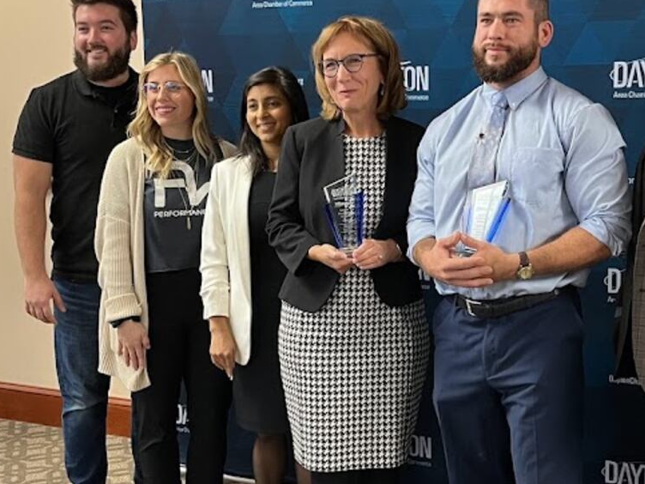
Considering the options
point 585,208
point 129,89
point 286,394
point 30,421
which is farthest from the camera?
point 30,421

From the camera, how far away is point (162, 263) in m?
3.06

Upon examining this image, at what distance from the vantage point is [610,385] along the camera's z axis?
10.1 ft

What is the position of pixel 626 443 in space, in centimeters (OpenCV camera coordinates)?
(94, 62, 308)

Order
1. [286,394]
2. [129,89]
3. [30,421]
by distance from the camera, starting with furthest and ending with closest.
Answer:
[30,421], [129,89], [286,394]

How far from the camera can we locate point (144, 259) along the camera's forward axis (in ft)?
10.1

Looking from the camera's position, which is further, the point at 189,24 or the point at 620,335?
the point at 189,24

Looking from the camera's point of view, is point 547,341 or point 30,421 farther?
point 30,421

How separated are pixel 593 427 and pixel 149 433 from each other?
54.1 inches

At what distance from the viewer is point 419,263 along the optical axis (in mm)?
2351

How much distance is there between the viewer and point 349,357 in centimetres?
259

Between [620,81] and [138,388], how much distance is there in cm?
170

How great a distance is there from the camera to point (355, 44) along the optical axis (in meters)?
2.53

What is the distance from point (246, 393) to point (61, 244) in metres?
0.91

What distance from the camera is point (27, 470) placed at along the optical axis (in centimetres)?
402

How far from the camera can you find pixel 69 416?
345 cm

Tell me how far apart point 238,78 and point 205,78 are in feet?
0.45

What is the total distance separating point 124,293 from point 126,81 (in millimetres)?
748

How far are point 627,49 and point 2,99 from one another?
107 inches

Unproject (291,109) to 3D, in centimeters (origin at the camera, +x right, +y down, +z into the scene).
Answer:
(-8, -37, 288)

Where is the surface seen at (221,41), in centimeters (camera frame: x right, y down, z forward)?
(-35, -70, 364)

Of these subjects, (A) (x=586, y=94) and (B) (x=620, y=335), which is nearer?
(B) (x=620, y=335)

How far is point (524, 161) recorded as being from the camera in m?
2.25
